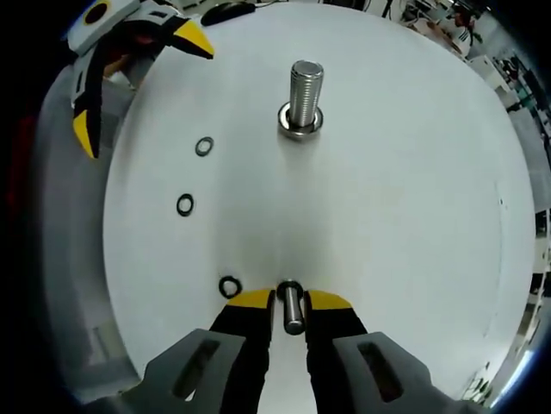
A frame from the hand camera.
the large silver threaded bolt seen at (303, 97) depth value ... 9.7 centimeters.
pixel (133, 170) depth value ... 14.6 centimeters.
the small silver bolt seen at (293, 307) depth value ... 9.1 centimeters.
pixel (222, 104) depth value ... 15.2 centimeters.
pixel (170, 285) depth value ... 13.0 centimeters.
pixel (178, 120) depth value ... 15.1 centimeters.
